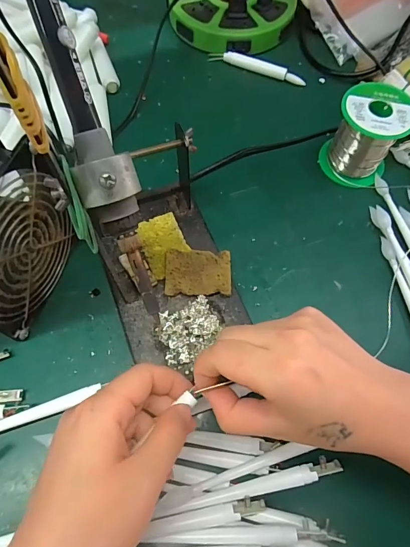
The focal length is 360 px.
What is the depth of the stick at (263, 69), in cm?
42.7
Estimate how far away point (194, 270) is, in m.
0.300
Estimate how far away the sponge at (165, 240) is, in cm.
32.0
